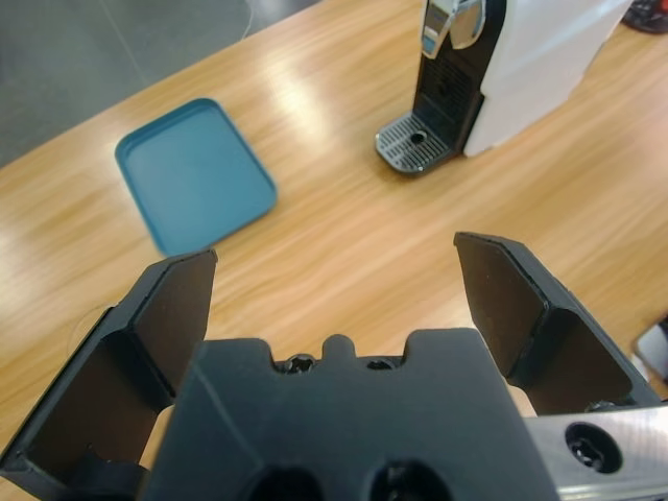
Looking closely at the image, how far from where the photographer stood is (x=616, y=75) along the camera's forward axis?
0.44 metres

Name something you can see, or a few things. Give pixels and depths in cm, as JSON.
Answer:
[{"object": "white coffee machine", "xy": [522, 63], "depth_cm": 29.1}, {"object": "teal tray", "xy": [194, 172], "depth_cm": 43.9}]

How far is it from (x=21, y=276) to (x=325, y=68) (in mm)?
526

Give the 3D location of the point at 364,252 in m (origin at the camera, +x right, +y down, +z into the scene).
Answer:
(0.029, -0.023, 0.377)

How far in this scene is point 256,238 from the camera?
0.40m

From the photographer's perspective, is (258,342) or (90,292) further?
(90,292)

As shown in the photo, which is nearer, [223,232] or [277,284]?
[277,284]

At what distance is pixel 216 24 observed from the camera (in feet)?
5.92

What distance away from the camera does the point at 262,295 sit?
1.211 ft

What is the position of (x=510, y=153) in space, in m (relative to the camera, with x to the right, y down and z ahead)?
(0.224, -0.153, 0.406)

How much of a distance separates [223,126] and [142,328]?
466 mm

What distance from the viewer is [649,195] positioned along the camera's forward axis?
14.56 inches

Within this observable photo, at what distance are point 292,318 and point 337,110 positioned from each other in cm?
31.4

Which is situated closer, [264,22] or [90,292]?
[90,292]

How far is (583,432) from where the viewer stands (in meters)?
0.05

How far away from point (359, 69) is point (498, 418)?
1.804ft

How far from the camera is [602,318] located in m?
0.33

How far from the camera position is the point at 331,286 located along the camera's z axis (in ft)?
1.20
